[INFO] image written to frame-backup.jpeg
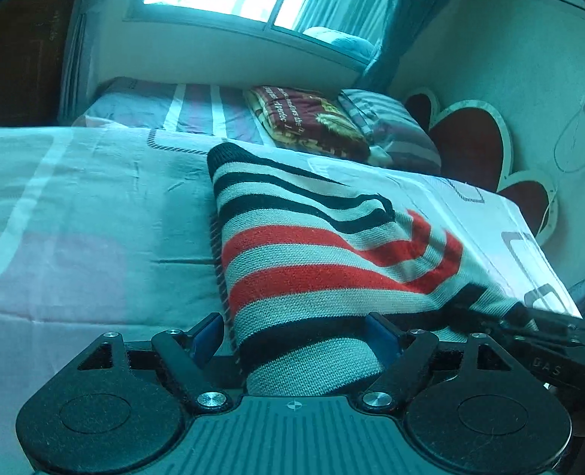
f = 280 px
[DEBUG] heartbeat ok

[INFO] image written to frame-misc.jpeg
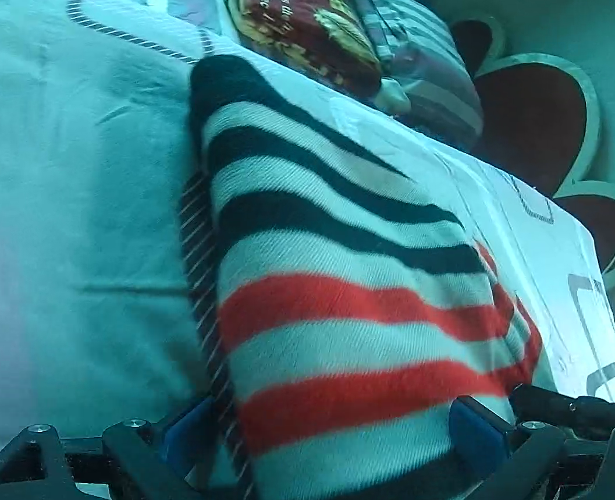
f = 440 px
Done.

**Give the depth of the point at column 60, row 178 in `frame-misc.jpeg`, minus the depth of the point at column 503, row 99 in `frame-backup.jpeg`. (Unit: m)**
-0.97

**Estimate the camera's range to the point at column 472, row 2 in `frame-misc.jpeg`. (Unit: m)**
1.69

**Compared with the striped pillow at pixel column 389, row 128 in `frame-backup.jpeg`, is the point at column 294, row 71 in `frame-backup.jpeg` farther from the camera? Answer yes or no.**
yes

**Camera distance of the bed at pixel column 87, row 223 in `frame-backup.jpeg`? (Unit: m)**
0.19

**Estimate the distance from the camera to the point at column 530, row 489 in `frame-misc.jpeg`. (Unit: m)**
0.06

